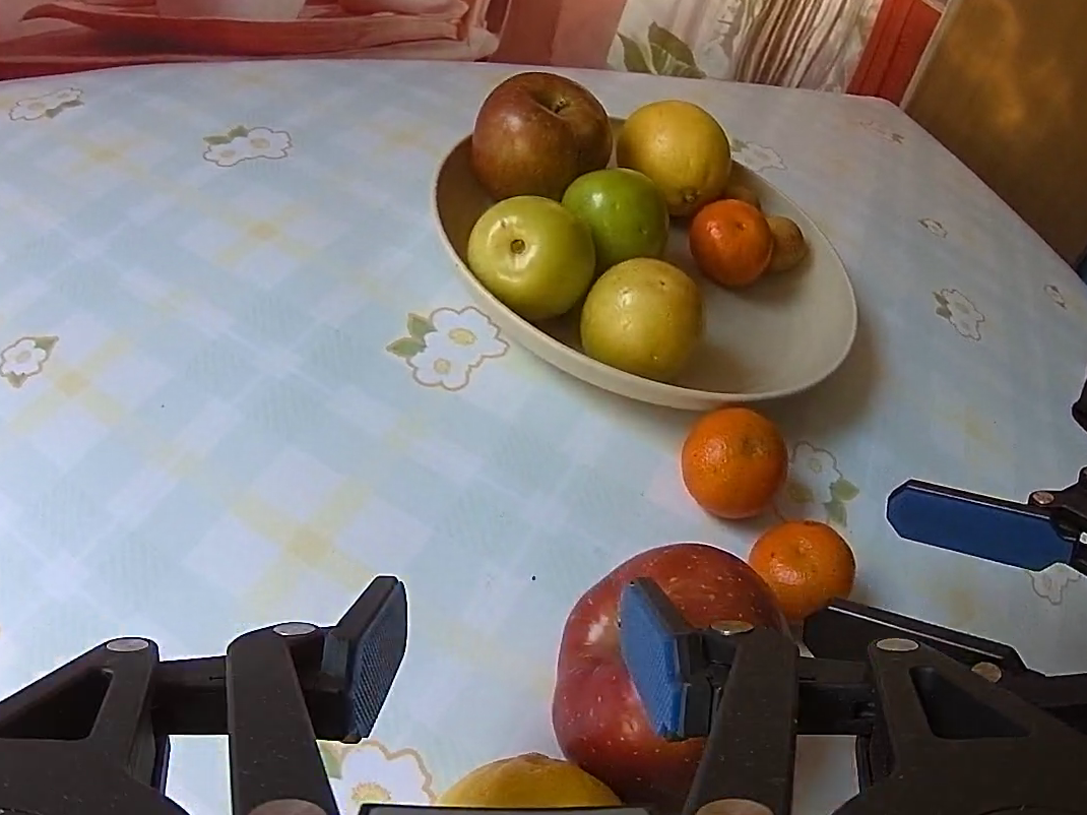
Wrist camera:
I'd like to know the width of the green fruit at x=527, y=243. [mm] 47 millimeters.
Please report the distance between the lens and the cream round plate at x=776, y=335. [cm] 32.3 centimeters.
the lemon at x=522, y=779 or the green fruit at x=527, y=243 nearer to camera The lemon.
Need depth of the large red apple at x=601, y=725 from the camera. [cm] 15.2 centimeters.
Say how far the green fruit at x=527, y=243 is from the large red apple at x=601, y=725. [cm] 17.3 centimeters.
